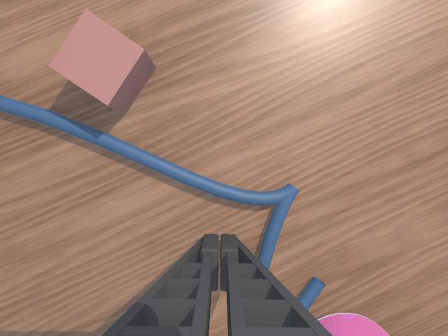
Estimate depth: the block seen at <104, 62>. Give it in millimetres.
About 97 millimetres.

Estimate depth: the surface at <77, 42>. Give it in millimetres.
About 96 millimetres.

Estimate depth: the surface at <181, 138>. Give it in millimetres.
About 124 millimetres.

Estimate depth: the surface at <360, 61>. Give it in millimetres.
About 126 millimetres.

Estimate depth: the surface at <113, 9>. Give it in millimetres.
About 118 millimetres.

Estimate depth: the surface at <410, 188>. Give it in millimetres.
About 132 millimetres.

